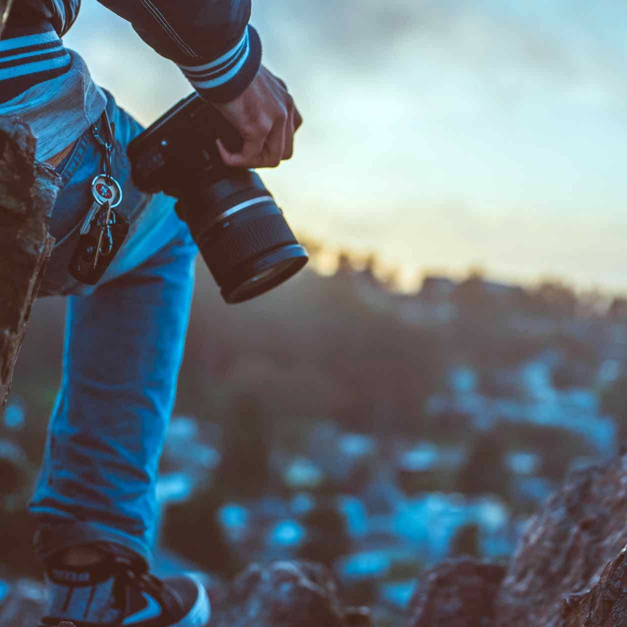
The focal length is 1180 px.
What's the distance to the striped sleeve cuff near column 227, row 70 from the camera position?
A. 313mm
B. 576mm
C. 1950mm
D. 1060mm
D. 1060mm
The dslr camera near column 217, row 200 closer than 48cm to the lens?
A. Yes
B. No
B. No
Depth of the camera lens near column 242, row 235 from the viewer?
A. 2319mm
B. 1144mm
B. 1144mm
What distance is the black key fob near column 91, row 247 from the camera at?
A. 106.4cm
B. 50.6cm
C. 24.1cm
A. 106.4cm
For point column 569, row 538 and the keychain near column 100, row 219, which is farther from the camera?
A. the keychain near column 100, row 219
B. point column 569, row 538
B. point column 569, row 538
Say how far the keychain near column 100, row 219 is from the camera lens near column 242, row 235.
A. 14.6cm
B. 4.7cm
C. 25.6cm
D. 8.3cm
A. 14.6cm
